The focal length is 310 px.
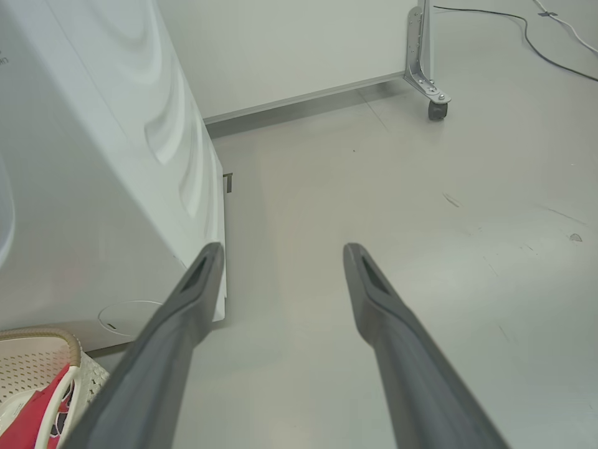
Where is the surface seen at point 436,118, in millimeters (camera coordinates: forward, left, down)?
(837, -350, -273)

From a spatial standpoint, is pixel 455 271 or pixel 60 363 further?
pixel 455 271

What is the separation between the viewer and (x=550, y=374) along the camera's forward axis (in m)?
0.392

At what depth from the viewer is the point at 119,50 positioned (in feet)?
1.123

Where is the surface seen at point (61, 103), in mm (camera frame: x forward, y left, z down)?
(221, 182, -94)

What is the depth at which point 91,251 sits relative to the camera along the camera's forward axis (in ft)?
1.038

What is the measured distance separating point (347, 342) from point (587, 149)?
676 millimetres

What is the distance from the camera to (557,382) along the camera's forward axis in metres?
0.383

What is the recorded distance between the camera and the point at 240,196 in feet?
2.399

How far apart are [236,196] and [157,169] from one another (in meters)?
0.372

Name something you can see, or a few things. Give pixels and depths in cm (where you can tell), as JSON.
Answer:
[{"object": "cable", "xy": [573, 71]}, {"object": "caster", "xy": [437, 111], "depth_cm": 82.3}]

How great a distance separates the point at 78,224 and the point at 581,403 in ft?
1.978

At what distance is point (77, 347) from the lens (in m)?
0.333

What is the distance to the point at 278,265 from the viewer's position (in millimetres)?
574

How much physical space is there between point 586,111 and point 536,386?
2.423 ft

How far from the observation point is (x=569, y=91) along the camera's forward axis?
2.822 ft

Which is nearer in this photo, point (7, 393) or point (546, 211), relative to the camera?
point (7, 393)

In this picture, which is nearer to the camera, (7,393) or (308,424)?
(308,424)
